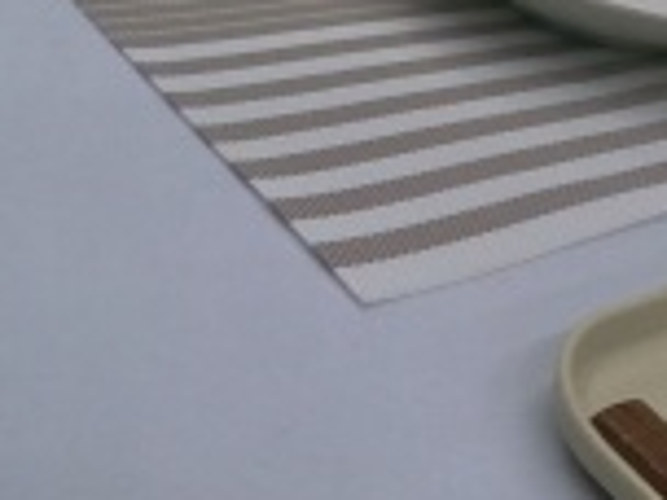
<question>Does the camera see the spot at <533, 326> from a shorter distance than the spot at <125, 46>?</question>
<answer>yes</answer>
<question>Does the camera see the spot at <94, 155> from a shorter distance than the spot at <98, 410>?</question>
<answer>no</answer>
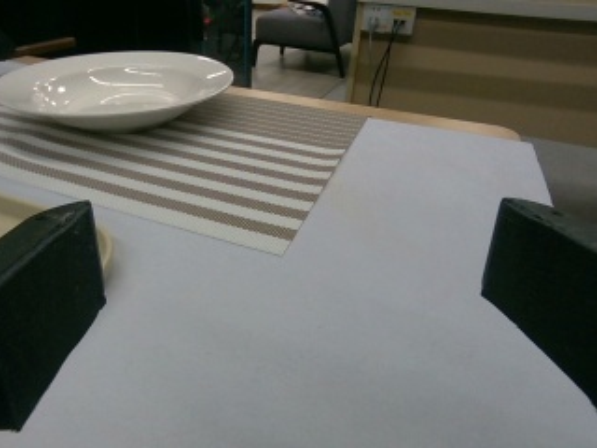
<question>Does the camera see the spot at <370, 131> from a shorter distance than the spot at <555, 27>?</question>
<answer>yes</answer>
<question>Does the camera see the spot at <185, 129> from a shorter distance than the spot at <112, 383>?</question>
<answer>no</answer>
